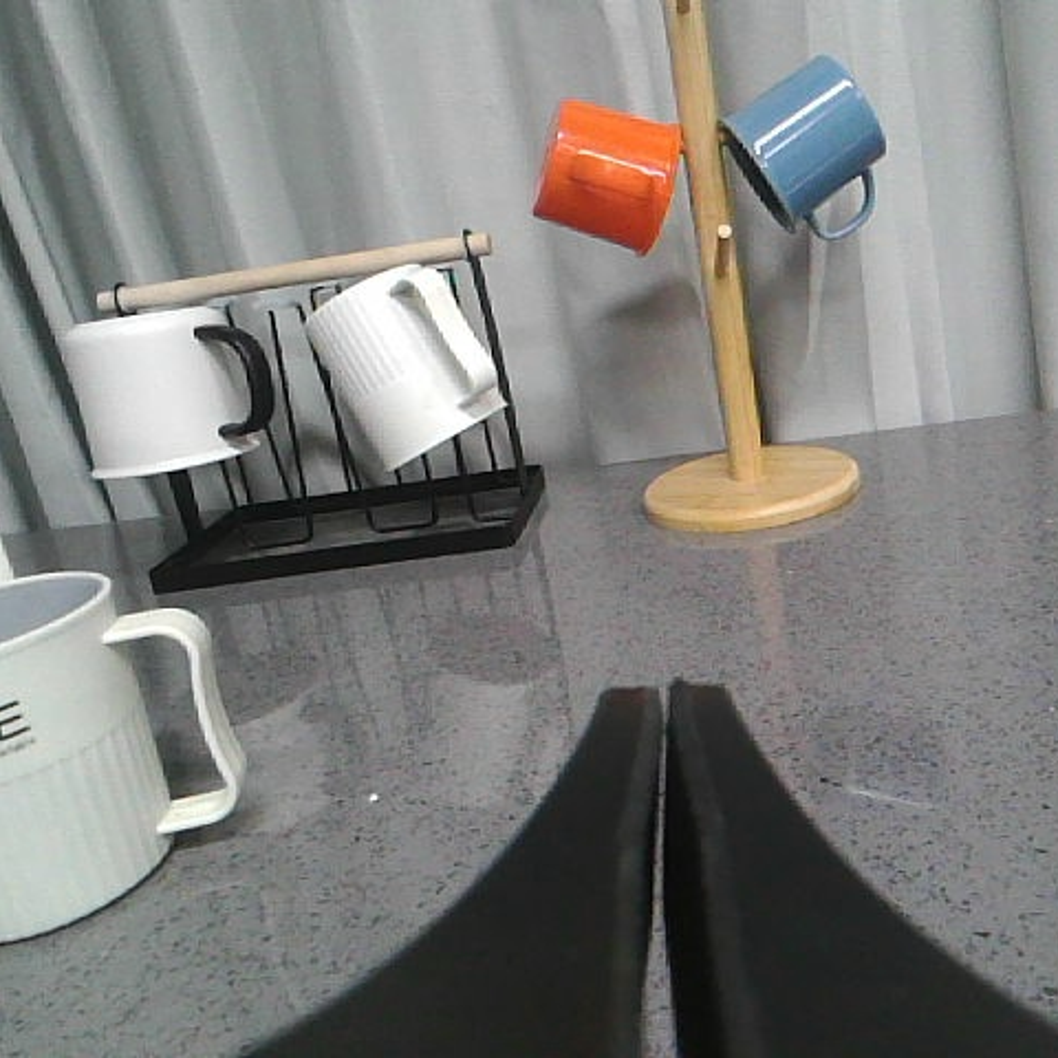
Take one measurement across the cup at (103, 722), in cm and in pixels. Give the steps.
Physical size: about 10.8 cm
Edges: (103, 574), (103, 907)
Size in the image = 907 - 574 = 333 px
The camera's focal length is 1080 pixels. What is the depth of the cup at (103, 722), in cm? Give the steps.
Distance from the camera = focal length * physical size / size in the image = 1080 * 10.8 / 333 = 35.0 cm
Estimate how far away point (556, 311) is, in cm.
78.2
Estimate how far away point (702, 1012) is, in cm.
7.0
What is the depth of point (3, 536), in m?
0.81
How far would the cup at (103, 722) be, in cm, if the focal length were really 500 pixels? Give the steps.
Distance from the camera = focal length * physical size / size in the image = 500 * 10.8 / 333 = 16.2 cm
